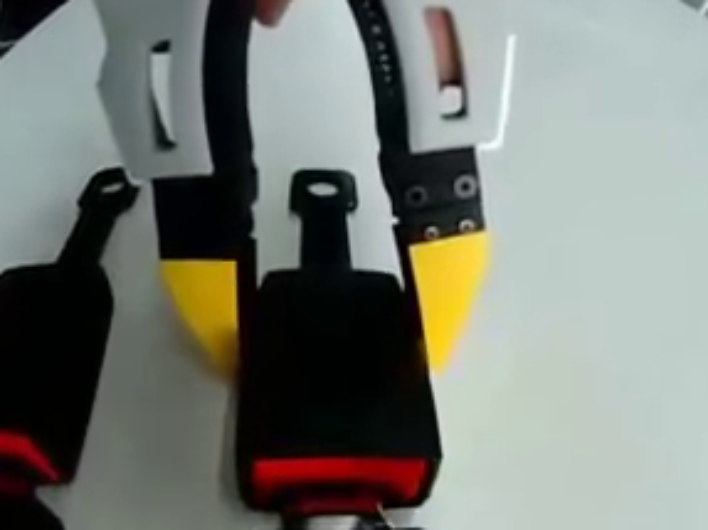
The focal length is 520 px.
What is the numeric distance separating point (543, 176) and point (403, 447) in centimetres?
19.6

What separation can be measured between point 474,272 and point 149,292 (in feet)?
0.39

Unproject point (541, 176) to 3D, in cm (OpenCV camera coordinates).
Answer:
(9.9, -5.1, 26.6)

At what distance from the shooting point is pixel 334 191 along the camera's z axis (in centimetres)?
22.1

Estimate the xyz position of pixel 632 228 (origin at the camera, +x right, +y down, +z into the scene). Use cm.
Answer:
(14.4, -2.5, 24.6)

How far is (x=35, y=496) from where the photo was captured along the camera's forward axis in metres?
0.12

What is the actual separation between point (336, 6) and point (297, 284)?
384 mm

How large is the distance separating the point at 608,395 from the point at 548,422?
0.03 meters

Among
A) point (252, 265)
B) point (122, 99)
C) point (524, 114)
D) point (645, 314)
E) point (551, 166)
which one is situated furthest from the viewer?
point (524, 114)

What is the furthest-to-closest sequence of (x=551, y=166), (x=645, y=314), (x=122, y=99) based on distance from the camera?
(x=551, y=166), (x=645, y=314), (x=122, y=99)

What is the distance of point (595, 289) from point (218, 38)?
0.577ft

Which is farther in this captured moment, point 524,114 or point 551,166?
point 524,114

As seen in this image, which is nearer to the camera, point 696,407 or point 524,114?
point 696,407

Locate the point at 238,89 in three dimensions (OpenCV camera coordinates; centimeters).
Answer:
(-2.8, -4.6, 12.6)

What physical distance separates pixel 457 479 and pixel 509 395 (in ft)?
0.12

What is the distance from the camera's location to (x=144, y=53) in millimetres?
114

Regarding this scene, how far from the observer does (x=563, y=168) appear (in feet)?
0.91

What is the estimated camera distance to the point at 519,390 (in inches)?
6.66

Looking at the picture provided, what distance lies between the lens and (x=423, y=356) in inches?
5.57

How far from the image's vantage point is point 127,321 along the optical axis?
0.578 feet

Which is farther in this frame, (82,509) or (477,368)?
(477,368)

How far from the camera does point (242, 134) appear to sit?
0.13 m

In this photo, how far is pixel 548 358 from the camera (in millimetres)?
180
